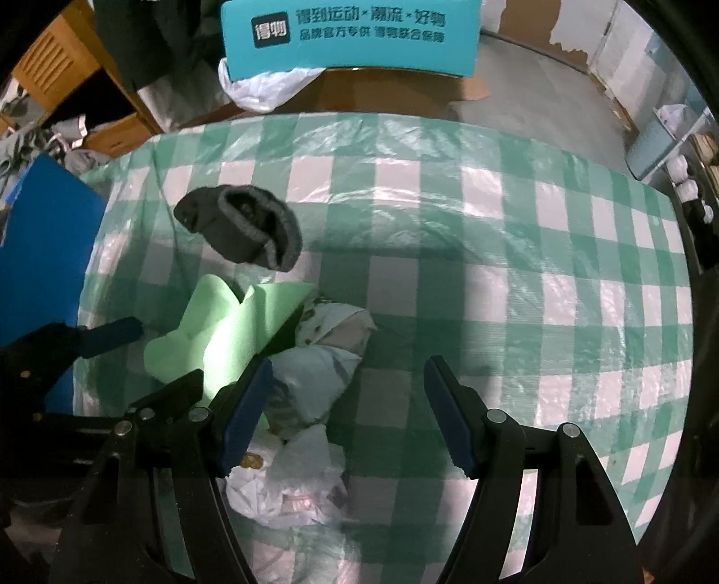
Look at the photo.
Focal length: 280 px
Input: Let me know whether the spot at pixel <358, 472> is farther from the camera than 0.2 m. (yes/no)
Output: No
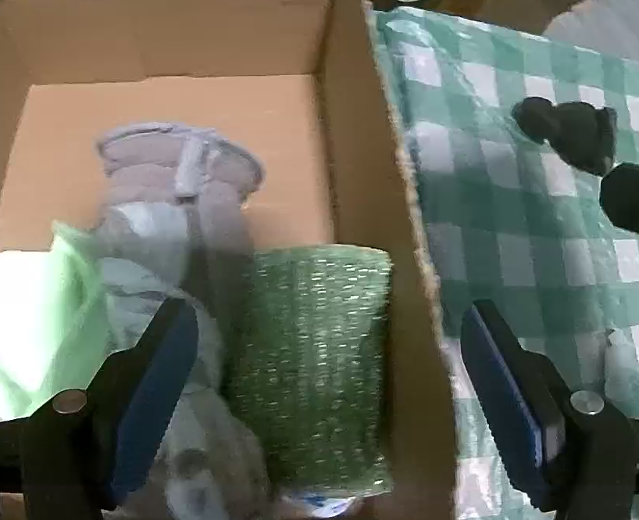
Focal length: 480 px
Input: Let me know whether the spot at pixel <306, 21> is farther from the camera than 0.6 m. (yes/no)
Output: No
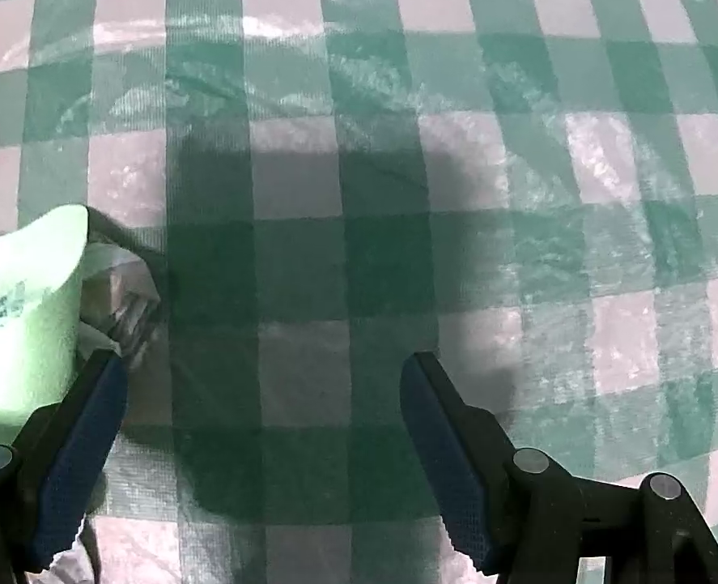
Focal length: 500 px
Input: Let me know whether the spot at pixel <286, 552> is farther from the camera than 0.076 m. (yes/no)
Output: Yes
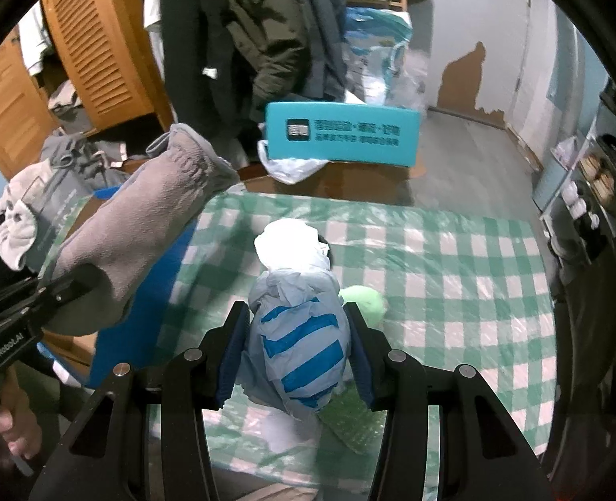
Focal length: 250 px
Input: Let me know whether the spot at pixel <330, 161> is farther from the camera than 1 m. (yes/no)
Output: No
